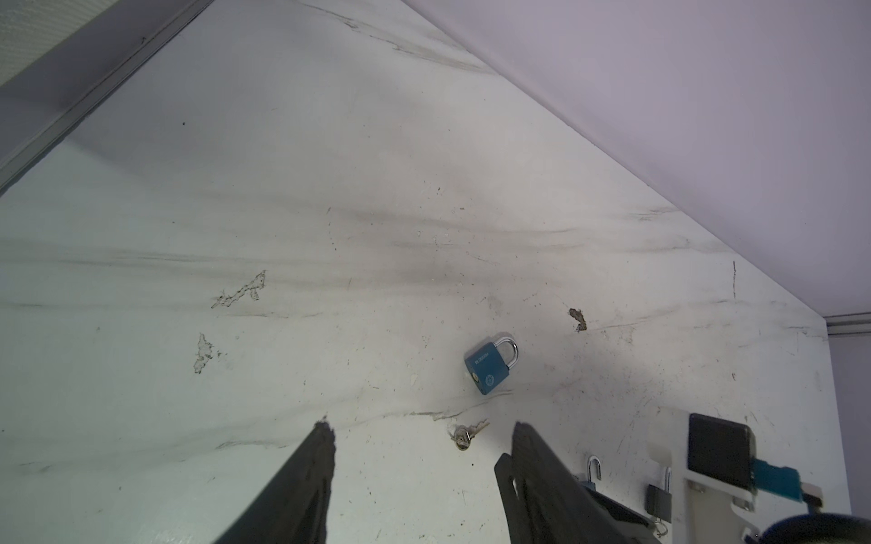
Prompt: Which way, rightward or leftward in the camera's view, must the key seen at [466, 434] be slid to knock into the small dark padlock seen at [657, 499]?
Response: Rightward.

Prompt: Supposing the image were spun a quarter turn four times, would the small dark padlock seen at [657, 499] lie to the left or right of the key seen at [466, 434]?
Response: Right.

